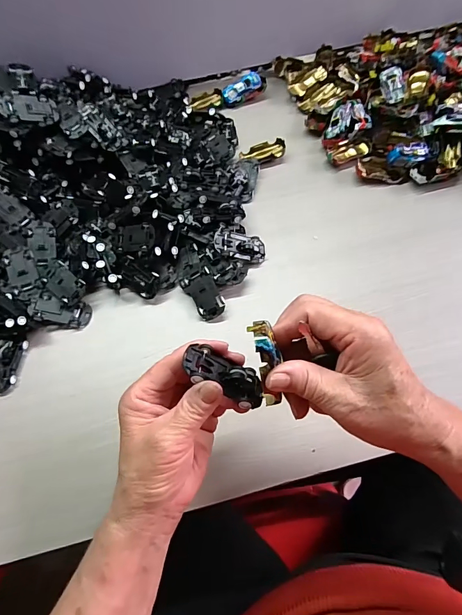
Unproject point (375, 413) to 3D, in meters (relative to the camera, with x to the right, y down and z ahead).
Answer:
(0.085, 0.063, 0.215)

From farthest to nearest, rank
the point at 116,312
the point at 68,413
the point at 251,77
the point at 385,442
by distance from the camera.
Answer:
the point at 251,77 → the point at 116,312 → the point at 68,413 → the point at 385,442

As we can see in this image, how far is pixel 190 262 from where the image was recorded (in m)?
0.424

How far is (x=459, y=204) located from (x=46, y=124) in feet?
1.681

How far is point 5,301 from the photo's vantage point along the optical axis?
1.297 feet

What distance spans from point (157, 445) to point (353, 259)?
12.15 inches

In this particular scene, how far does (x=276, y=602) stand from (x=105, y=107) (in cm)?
60.1

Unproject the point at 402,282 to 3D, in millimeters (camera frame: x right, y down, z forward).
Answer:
(194, -29, 416)

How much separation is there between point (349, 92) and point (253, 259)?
12.25 inches

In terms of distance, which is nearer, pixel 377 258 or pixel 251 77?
pixel 377 258

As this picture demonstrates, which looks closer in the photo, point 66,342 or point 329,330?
point 329,330

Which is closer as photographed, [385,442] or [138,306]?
[385,442]

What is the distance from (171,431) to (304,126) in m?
0.472

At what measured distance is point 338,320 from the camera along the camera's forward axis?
0.738 feet

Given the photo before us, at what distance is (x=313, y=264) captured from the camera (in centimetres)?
43.2

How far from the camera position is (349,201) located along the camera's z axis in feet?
1.537

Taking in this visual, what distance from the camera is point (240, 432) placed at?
356 millimetres

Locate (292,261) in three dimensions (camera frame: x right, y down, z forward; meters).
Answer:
(0.073, -0.055, 0.436)

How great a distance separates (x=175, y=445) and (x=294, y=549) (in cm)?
35.2

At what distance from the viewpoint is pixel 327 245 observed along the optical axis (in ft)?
1.449

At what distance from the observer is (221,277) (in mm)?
406

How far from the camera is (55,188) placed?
46.6cm

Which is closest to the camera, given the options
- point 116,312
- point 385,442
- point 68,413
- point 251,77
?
point 385,442
